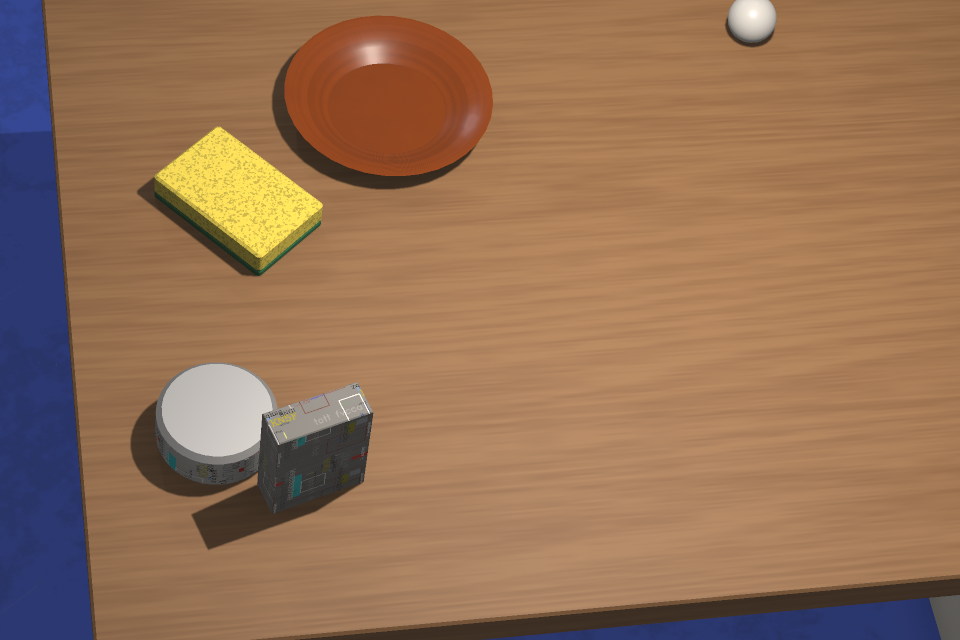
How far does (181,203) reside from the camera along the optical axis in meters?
1.815

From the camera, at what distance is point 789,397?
5.898ft

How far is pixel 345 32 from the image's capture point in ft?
6.337

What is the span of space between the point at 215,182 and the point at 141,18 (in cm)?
19.5

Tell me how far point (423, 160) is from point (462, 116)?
5.8 centimetres

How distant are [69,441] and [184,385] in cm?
85.0

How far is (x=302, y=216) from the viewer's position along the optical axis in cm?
181.1

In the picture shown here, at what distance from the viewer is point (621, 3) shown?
2.008m

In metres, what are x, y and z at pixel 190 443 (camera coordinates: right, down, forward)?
(-0.200, 0.085, 1.676)

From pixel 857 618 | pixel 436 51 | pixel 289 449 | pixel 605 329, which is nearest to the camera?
pixel 289 449

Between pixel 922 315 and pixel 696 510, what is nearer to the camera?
pixel 696 510

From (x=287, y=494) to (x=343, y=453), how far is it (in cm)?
5.0

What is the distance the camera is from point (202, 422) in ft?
5.534

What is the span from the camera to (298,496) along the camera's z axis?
168.7 cm

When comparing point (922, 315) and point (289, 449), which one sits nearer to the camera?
point (289, 449)

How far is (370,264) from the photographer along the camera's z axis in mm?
1825

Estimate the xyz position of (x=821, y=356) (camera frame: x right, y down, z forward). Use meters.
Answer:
(0.256, 0.027, 1.823)

